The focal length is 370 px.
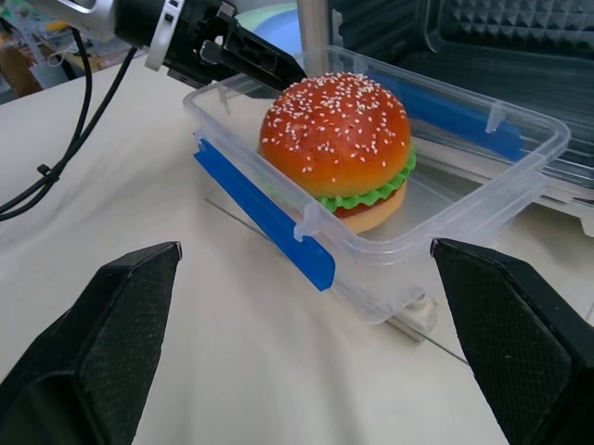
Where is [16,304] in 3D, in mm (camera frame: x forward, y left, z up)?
(281, 213, -64)

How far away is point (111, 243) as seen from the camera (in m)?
0.312

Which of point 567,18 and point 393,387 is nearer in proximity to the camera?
point 393,387

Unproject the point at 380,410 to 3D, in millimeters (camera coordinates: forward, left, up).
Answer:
(184, -45, -96)

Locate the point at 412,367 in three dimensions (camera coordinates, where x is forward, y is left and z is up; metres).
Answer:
(0.196, -0.065, -0.079)

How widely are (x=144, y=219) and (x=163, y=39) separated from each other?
6.07 inches

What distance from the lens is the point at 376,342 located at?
0.210 meters

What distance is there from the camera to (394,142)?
8.03 inches

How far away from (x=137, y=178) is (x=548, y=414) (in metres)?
0.385

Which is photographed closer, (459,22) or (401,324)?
(401,324)

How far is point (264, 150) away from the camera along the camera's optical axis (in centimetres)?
21.5

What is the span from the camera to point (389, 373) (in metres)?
0.196

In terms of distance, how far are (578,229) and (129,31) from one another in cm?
32.7

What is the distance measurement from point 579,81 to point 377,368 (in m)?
0.313

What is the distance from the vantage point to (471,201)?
158mm

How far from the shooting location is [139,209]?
0.341 metres

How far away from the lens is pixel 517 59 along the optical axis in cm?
36.3

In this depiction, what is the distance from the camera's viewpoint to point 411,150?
22.5cm

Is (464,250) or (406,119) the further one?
(406,119)

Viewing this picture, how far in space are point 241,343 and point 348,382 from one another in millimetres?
68

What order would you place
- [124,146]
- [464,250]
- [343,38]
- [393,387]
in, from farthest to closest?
[124,146]
[343,38]
[393,387]
[464,250]

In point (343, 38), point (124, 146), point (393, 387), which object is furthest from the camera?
point (124, 146)

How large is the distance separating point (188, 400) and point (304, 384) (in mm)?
66
